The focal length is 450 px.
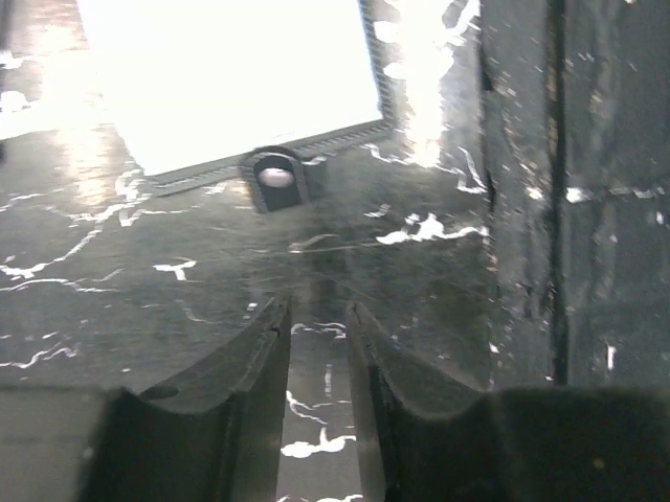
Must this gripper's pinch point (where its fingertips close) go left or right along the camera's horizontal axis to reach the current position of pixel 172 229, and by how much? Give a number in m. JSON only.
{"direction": "left", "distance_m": 0.062}

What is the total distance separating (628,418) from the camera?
3.2 centimetres

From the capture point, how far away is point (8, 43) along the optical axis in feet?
0.564

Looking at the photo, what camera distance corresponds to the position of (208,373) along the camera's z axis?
83 mm

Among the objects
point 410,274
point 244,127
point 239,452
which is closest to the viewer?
point 239,452

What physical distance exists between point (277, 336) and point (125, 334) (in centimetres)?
10.7

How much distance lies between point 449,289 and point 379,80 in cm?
9.0

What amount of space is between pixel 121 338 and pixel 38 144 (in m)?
0.088

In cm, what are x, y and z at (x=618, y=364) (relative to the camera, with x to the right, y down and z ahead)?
(12.9, 5.2, 20.7)

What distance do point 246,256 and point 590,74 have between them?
0.157 meters

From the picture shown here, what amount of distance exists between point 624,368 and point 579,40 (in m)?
0.144

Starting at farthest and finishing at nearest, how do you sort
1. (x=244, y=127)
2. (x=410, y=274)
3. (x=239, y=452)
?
(x=410, y=274)
(x=244, y=127)
(x=239, y=452)

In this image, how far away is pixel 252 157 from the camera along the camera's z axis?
0.481 feet

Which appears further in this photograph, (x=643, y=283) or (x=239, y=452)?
(x=643, y=283)

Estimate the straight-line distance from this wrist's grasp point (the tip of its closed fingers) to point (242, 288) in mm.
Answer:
56

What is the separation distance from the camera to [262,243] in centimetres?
18.9

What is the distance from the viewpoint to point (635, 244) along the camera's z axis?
19.5 cm

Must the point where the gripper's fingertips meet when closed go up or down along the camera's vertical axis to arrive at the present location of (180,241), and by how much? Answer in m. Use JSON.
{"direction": "up", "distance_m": 0.023}

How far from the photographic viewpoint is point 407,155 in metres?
0.183

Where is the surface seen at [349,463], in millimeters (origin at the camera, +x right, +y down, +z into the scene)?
(7, 100, 211)

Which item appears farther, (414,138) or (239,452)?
(414,138)

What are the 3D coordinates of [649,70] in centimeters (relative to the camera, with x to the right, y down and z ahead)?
(12.5, -7.2, 18.1)

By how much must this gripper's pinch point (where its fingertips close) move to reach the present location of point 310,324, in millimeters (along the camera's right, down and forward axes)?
(-4, 13, 48)

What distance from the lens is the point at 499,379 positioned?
0.209 m

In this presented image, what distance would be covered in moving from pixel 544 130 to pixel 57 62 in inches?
7.85

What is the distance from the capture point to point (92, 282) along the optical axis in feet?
0.629

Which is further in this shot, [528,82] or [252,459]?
[528,82]
